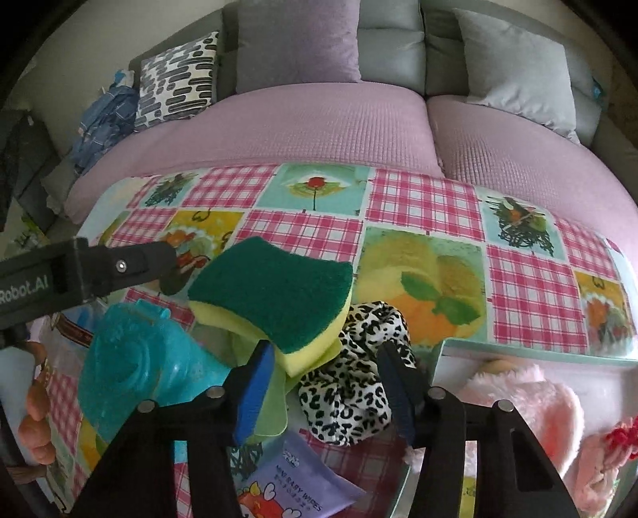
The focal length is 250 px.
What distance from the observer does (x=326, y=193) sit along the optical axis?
0.831 ft

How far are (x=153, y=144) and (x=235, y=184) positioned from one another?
0.57 metres

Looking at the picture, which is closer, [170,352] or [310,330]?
[170,352]

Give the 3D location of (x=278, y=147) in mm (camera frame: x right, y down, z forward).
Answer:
(-71, -214, 345)

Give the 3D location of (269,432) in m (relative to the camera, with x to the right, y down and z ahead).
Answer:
(-0.031, 0.089, 0.123)

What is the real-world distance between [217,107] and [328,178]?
602mm

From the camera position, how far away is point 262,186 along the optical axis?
0.28 meters

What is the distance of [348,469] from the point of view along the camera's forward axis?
0.12m

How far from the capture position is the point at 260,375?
93 mm

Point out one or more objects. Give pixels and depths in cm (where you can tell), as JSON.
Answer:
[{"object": "tray", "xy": [530, 352]}, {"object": "pink fluffy cloth", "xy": [521, 395]}, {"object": "wipes packet", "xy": [294, 482], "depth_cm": 10.9}, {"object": "leopard-print scrunchie", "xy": [350, 381], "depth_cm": 12.6}, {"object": "sponge", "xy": [274, 294], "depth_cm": 13.6}, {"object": "green cloth", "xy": [271, 403], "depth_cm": 12.8}]

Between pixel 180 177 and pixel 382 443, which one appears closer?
pixel 382 443

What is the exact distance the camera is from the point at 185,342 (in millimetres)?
99

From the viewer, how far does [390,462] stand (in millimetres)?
121

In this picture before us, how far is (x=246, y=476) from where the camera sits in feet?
0.41

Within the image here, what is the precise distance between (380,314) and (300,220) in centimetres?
13.0

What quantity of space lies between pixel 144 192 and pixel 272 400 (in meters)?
0.42

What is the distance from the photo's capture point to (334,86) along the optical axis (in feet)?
1.65
